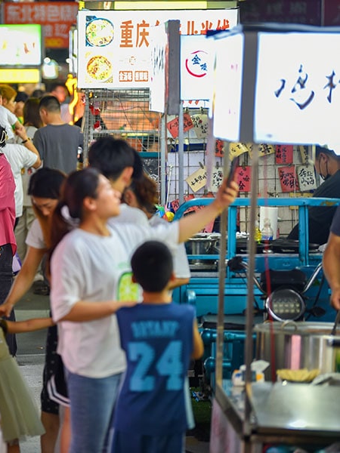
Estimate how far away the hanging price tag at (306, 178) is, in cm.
1677.3
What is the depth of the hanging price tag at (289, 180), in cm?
1695.1
